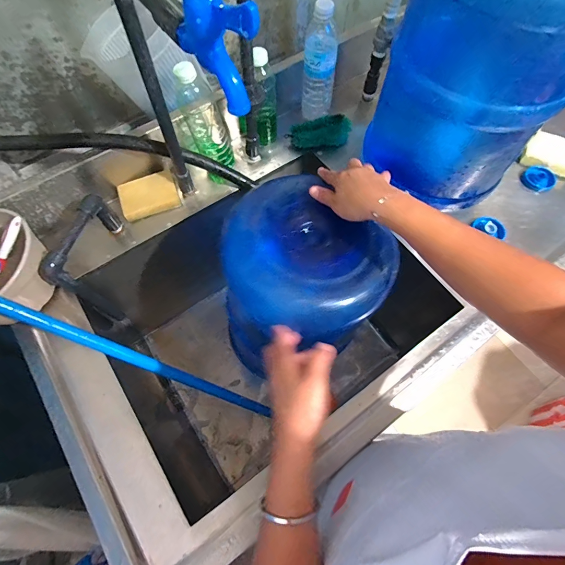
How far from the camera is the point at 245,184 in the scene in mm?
649

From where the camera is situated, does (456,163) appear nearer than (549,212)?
Yes

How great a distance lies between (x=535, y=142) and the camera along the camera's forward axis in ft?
2.228

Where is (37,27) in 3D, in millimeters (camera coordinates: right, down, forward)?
(-369, -383, 512)

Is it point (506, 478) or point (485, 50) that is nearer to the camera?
point (506, 478)

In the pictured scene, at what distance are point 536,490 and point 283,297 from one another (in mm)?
291

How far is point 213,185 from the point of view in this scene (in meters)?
0.674

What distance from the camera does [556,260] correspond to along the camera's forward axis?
1.981ft

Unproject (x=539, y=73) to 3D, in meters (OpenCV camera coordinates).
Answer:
(0.288, -0.234, 0.381)

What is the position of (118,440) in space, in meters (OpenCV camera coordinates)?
(-0.236, 0.228, 0.489)

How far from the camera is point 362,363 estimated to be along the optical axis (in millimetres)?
862

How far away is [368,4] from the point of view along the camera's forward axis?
2.447 feet

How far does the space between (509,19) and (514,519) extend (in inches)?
17.76

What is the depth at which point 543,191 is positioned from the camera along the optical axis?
2.177ft

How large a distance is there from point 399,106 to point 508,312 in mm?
344

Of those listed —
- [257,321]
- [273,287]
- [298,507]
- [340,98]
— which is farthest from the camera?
[340,98]

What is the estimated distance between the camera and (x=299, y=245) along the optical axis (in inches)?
18.12

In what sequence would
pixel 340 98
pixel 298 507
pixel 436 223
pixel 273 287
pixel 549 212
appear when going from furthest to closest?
pixel 340 98, pixel 549 212, pixel 273 287, pixel 436 223, pixel 298 507

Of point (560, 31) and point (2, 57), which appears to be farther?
point (2, 57)

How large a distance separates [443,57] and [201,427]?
2.703 ft

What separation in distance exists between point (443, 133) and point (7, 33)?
0.650 meters

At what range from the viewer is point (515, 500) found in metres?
0.232

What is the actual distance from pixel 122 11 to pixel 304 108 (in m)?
0.415
